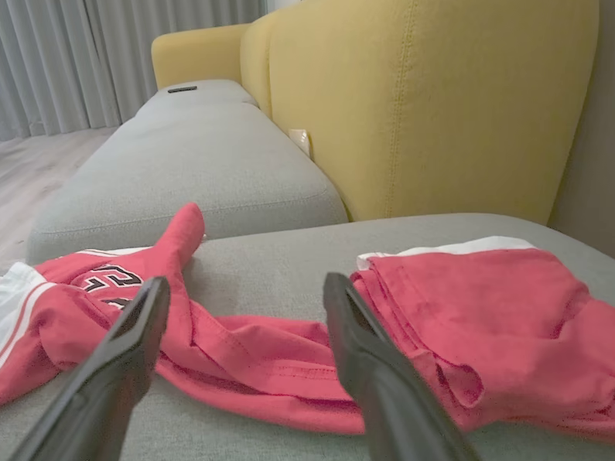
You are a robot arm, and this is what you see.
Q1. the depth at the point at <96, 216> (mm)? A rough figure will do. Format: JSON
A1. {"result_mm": 585}

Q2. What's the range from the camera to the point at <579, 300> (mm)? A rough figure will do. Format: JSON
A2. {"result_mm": 282}

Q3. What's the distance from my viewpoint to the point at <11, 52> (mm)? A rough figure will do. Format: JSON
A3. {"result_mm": 2905}

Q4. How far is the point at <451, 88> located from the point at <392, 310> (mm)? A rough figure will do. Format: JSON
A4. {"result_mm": 404}

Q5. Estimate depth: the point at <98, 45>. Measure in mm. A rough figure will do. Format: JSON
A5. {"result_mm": 3101}

